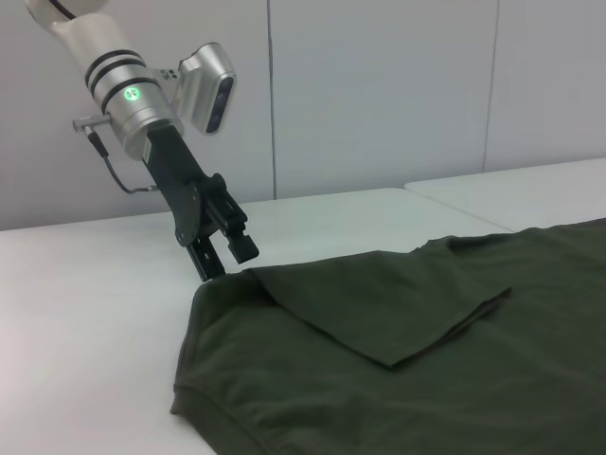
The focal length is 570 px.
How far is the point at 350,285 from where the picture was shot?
21.14 inches

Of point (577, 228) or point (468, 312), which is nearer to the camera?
point (468, 312)

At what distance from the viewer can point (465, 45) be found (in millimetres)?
959

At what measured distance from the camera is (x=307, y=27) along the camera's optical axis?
0.855 m

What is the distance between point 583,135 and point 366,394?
0.921 metres

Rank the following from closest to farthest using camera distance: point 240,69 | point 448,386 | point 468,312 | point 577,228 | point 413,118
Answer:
point 448,386 < point 468,312 < point 577,228 < point 240,69 < point 413,118

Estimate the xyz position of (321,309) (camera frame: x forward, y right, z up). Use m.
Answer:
(0.499, 0.011, -0.070)

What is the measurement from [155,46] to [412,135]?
1.437 feet

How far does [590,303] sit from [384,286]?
7.08 inches

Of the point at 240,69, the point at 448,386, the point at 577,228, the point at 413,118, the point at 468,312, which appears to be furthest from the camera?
the point at 413,118

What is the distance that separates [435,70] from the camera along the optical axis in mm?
954

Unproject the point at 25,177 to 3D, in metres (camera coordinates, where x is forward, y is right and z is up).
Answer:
(0.780, -0.381, 0.069)

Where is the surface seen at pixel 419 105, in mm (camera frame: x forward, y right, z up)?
(965, 187, 207)

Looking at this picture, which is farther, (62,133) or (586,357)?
(62,133)

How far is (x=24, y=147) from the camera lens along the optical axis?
768 millimetres

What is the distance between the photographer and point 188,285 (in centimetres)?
57.2

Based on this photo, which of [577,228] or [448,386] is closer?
[448,386]

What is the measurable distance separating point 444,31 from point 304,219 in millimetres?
412

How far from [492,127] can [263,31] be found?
45.3 centimetres

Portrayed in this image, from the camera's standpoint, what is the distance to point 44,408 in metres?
0.380

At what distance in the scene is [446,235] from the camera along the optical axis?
2.183ft

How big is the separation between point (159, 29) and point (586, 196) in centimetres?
66.2

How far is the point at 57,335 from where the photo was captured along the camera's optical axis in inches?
18.75
